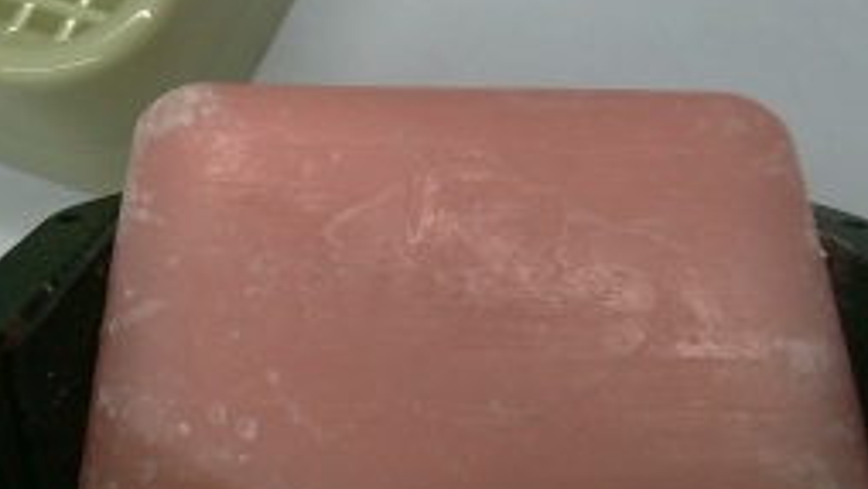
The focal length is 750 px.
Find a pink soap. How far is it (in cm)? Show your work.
Position in the image: (473, 360)
Edge pixels: (106, 328), (838, 340)
Apparent size = sqrt((838 - 106)^2 + (340 - 328)^2) = 732 px
Actual size: about 7.0 cm
Depth = focal length * actual size / apparent size = 750 * 7.0 / 732 = 7.2 cm
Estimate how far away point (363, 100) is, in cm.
8.0
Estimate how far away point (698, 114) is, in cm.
7.9
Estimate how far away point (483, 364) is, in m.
0.068
